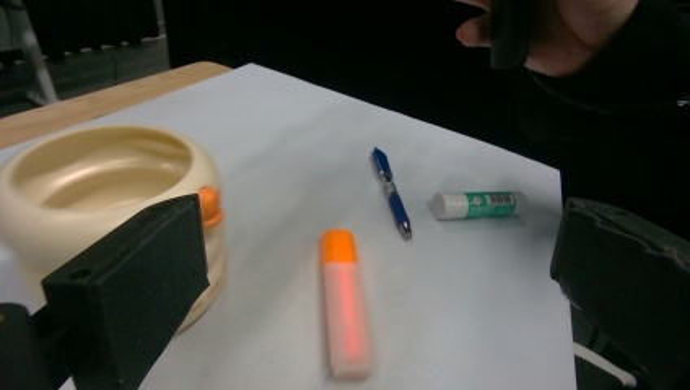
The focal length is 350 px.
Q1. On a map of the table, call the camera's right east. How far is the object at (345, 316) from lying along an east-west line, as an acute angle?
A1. about 84°

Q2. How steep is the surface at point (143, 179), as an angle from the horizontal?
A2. about 70°

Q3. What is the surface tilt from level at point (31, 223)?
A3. about 42°

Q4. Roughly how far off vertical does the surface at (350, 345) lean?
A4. about 79°

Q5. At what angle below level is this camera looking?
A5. about 37°

